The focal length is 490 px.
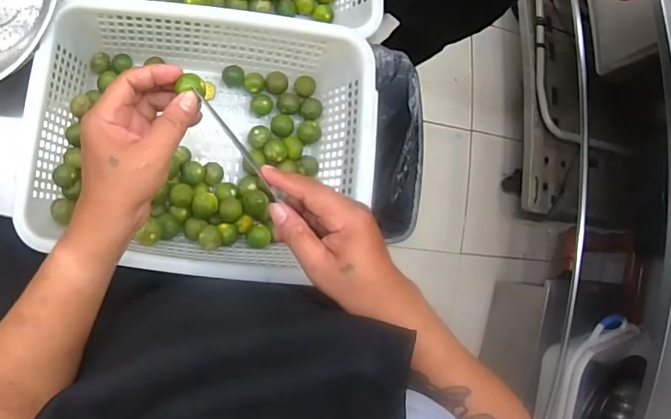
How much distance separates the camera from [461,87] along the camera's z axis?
63.80 inches

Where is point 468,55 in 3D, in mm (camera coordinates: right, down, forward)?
(503, -518, 1632)

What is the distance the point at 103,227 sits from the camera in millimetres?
318

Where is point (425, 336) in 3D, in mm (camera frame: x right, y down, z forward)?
(78, 102, 381)

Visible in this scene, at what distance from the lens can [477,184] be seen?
1601mm

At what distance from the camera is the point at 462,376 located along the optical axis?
39.5cm

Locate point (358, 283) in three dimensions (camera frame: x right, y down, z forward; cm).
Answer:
(1.9, 5.5, 36.0)

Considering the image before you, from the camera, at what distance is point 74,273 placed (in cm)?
31.4

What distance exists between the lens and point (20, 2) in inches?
17.27

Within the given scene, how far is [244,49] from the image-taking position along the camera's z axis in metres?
0.52

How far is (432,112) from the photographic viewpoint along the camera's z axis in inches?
64.12

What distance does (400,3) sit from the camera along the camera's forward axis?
111.3 centimetres

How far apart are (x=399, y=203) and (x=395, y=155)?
0.337ft
